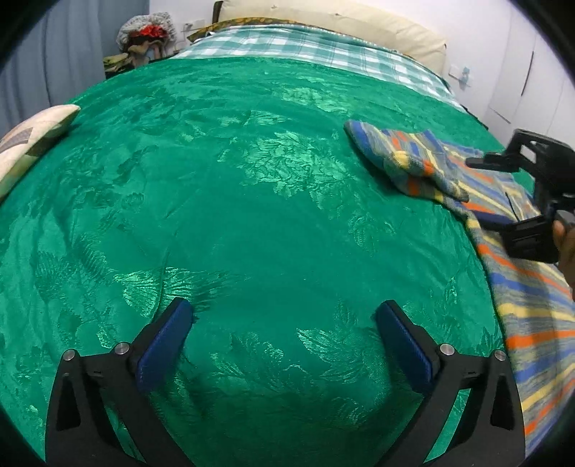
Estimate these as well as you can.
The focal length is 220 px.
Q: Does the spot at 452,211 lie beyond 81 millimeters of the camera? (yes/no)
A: Yes.
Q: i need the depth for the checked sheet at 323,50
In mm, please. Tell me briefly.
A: 792 millimeters.
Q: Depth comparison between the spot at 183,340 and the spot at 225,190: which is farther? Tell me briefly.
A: That's the spot at 225,190.
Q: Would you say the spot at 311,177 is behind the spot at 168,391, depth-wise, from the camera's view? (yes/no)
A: Yes.
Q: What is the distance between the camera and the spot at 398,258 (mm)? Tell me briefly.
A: 113 millimeters from the camera.
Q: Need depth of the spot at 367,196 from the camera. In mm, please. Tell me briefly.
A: 142 millimeters from the camera.
